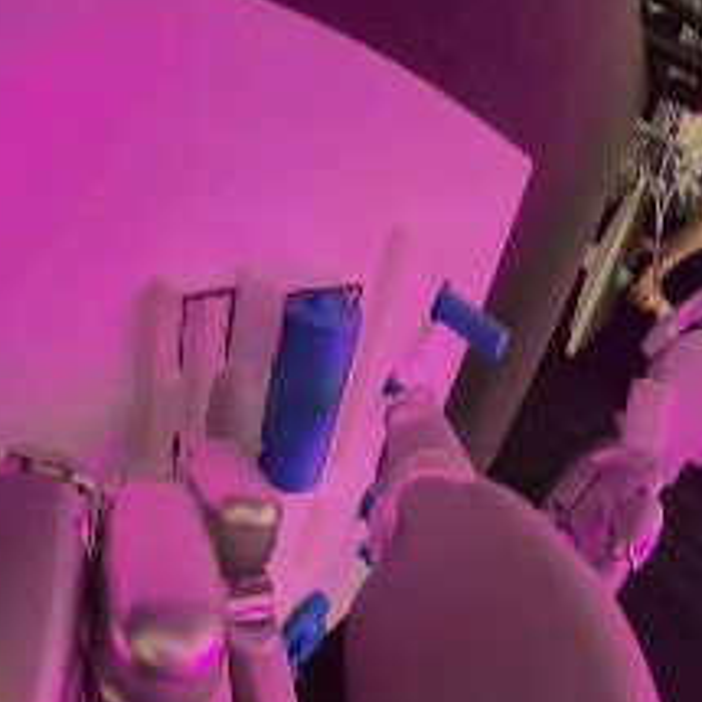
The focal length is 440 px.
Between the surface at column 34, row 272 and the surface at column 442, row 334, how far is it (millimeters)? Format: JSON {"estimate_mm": 246}
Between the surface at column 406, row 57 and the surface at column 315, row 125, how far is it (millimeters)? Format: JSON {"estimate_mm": 52}
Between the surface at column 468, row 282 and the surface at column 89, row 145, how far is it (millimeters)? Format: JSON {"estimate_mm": 248}
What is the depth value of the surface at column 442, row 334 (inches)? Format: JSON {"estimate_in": 11.6}
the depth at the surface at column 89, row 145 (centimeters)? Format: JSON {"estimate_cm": 8.9}
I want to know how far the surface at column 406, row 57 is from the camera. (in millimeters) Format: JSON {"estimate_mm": 165}
